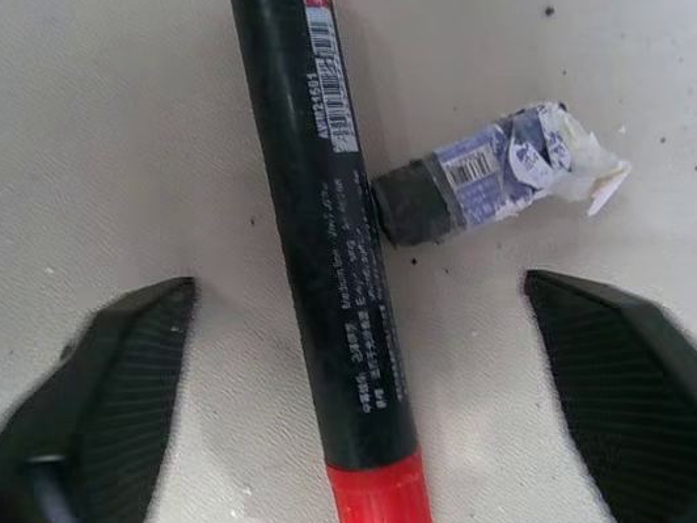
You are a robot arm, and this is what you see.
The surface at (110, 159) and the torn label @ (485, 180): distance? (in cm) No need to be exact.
Around 7 cm.
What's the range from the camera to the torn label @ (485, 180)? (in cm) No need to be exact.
Around 10 cm.
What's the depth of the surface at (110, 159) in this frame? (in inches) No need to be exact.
Around 4 in.
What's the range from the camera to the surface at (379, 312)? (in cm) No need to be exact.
Around 9 cm.
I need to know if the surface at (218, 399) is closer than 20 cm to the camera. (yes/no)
Yes.
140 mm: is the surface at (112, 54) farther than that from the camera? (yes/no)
No.
